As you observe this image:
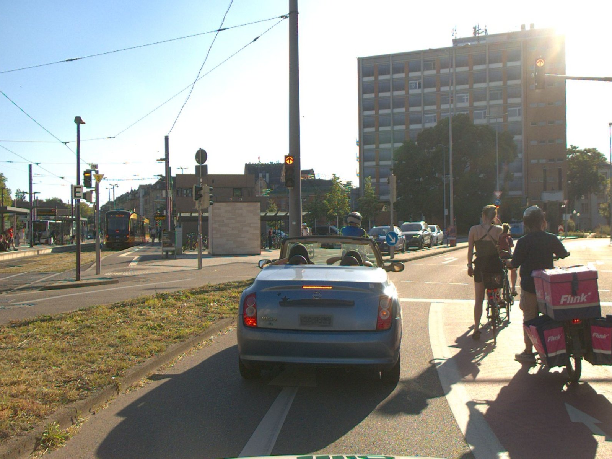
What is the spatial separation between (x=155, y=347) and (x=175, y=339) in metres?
0.73

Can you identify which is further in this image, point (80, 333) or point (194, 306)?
point (194, 306)

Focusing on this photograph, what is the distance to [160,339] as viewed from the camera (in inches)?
305

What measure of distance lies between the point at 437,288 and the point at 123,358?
10.4m

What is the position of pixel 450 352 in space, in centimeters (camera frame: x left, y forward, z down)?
(-180, 768, 146)

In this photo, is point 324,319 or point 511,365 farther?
point 511,365

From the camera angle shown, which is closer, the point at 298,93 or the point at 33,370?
the point at 33,370

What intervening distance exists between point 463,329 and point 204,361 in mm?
4164

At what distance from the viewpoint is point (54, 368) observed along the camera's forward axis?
20.5 feet

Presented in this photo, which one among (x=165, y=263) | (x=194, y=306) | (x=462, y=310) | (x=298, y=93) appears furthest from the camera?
(x=165, y=263)

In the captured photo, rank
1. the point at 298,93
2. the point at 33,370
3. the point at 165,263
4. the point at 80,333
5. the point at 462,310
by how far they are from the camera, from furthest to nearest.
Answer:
1. the point at 165,263
2. the point at 298,93
3. the point at 462,310
4. the point at 80,333
5. the point at 33,370

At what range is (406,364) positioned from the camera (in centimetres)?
636

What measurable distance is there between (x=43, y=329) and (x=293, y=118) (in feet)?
31.6

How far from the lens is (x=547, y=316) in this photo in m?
6.75

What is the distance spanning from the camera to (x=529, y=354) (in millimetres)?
6654

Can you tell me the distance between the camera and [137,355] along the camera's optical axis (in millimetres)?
6851

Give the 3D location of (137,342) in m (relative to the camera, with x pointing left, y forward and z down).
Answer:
(2.06, 7.60, 1.32)

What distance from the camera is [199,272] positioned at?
22.7 metres

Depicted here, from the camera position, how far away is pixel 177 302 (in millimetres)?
10876

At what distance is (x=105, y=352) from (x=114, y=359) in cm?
30

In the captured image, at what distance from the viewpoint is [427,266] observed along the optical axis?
22.9 metres

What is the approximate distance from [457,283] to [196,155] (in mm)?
12388

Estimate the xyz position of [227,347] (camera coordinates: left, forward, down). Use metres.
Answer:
(1.00, 7.89, 1.44)
